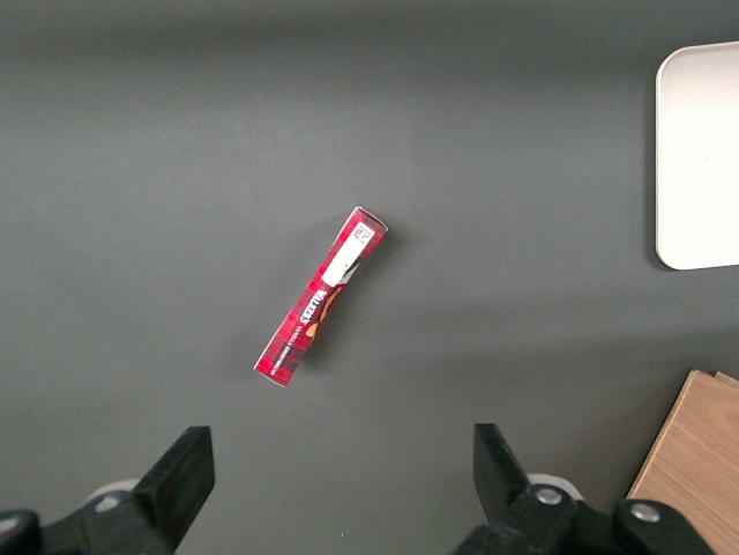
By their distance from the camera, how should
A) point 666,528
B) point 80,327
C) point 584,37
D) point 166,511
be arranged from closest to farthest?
point 666,528 → point 166,511 → point 584,37 → point 80,327

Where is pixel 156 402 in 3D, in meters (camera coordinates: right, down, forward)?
(-0.285, 0.157, 0.588)

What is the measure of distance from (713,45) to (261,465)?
758 mm

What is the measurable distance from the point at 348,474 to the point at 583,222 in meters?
0.450

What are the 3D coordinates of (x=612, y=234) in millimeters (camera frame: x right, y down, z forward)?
(299, -62, 556)

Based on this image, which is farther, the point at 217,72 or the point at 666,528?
the point at 217,72

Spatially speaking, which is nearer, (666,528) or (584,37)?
(666,528)

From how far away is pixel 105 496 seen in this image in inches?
3.90

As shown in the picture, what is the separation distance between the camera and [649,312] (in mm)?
574

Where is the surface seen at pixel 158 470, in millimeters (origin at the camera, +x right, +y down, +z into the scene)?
(-54, 47, 113)

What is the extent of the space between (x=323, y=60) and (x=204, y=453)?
0.496 meters

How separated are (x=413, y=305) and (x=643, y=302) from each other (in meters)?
0.296

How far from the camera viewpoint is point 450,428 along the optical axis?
1.968ft

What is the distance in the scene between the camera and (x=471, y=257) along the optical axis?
1.832ft

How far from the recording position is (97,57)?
517mm

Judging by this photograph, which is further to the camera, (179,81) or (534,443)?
(534,443)

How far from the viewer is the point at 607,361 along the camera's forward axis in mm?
584

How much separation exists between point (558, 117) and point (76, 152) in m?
0.578

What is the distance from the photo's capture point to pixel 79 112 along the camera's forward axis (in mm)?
527

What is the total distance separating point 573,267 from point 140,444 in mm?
614

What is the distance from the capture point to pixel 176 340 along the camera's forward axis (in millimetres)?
572

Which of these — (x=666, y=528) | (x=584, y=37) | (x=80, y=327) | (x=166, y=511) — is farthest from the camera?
(x=80, y=327)

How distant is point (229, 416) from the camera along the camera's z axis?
0.591 meters
